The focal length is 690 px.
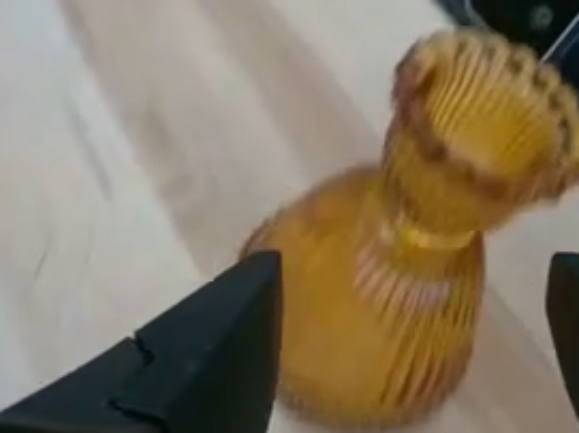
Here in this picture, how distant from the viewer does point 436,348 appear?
0.167 meters

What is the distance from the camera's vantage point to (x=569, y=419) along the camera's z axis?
0.200m

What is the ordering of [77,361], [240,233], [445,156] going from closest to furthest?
[445,156] → [77,361] → [240,233]

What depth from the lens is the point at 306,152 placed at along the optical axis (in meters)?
0.225

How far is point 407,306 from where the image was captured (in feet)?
0.519

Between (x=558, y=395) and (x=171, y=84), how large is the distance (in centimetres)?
15.4

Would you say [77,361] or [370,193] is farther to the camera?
[77,361]

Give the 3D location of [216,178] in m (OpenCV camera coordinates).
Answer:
(-0.021, -0.012, 0.212)

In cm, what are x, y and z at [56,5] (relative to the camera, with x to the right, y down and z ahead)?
(-7.7, -7.0, 23.2)

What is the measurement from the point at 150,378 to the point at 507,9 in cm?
21.3

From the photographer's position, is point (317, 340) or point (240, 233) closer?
point (317, 340)

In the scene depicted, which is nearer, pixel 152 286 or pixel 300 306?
pixel 300 306

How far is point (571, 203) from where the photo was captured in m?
0.242

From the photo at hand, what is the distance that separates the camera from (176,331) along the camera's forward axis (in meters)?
0.079

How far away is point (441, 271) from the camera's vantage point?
151 millimetres

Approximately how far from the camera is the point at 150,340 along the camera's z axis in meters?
0.077

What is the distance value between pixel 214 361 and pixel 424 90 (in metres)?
0.069

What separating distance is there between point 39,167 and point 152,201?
0.032m

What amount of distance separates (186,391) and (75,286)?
12.8 centimetres

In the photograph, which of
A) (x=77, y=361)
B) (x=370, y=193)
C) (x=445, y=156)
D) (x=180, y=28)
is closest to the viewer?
(x=445, y=156)

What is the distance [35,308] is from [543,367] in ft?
0.472

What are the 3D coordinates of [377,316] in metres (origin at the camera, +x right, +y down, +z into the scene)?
(0.020, 0.023, 0.160)

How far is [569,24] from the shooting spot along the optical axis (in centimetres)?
22.2
